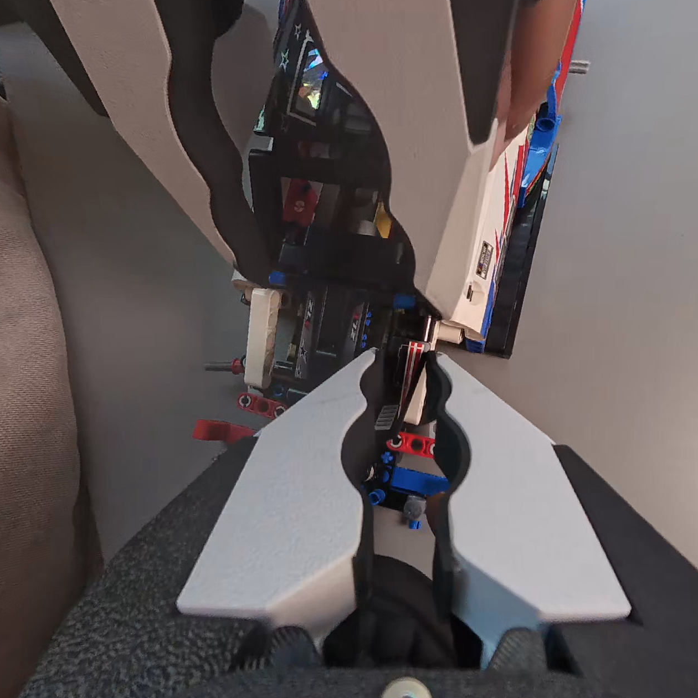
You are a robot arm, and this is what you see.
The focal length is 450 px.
For pixel (11, 630) and pixel (148, 608), which is farther from the camera? Answer in a sentence.
Answer: I'd go with pixel (11, 630).
How far does pixel (388, 372) lie from the point of view of this shot? Tell me briefly.
Answer: 154 mm, roughly.
Along the viewing direction, how far away is pixel (689, 334)? Tell me briefly.
Answer: Approximately 167 mm.
Is the gap between the camera and pixel (316, 126) smaller than 200 mm? (yes/no)
Answer: Yes.
Estimate, in the real 3D scene, the distance from pixel (148, 608) to pixel (11, 630). Tell me briefly.
Answer: 181 mm
